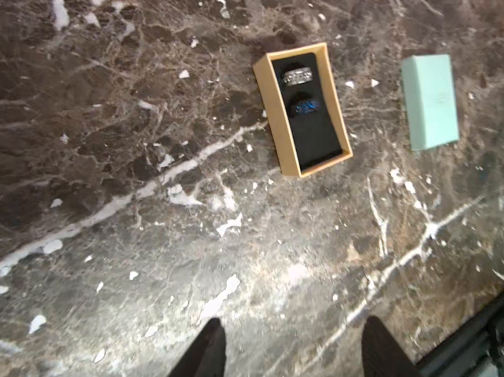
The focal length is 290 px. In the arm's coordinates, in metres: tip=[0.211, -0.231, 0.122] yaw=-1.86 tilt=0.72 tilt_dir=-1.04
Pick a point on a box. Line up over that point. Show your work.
Box: pixel (309, 137)
Going straight down, the gripper lands at: (204, 256)
Error right in the picture ≈ 0.067 m
Error up in the picture ≈ 0.074 m
Picture right, in the arm's axes = (cos(yaw), sin(yaw)) = (cos(-1.86), sin(-1.86)) = (-0.285, -0.958)
Picture up, in the arm's axes = (-sin(yaw), cos(yaw)) = (0.958, -0.285)
Move = error right * picture right + error up * picture up = 0.067 * (-0.285, -0.958) + 0.074 * (0.958, -0.285) = (0.052, -0.085) m
Target = tip + move = (0.211, -0.231) + (0.052, -0.085) = (0.263, -0.316) m
Length of the move = sqrt(0.052^2 + (-0.085)^2) = 0.100 m
Lined up to begin with (within 0.02 m)? 0.100 >= 0.02, so no
